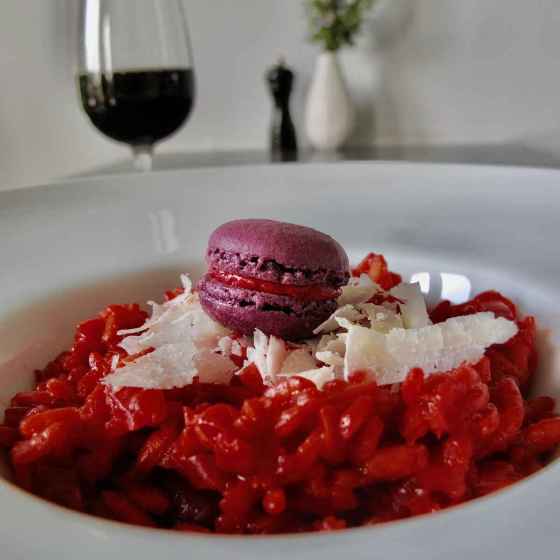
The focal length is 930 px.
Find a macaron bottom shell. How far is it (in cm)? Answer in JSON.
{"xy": [262, 311], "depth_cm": 26.2}
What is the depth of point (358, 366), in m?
0.243
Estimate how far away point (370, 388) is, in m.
0.236
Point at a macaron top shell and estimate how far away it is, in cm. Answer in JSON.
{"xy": [277, 252], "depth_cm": 25.7}
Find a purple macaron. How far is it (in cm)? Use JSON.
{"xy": [271, 277], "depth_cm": 25.9}
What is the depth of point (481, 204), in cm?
35.4
